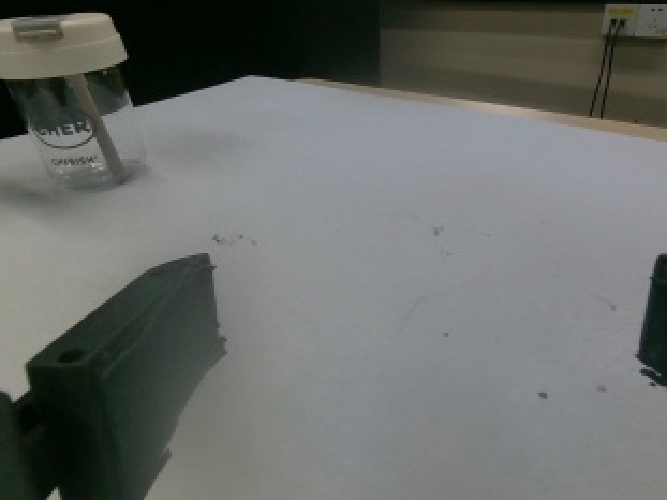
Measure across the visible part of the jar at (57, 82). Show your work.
Actual span ≈ 11.7 cm
Edge pixels: (46, 16), (76, 185)
Span in pixels = √((76 - 46)² + (185 - 16)²) = 172 px
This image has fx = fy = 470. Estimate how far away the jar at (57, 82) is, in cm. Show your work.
Depth = focal length × actual span / span in pixels = 470 × 11.7 / 172 = 32.0 cm
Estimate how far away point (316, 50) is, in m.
1.21
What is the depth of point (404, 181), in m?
0.34
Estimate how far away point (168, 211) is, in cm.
31.8
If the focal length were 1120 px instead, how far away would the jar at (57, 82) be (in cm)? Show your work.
Depth = focal length × actual span / span in pixels = 1120 × 11.7 / 172 = 76.2 cm
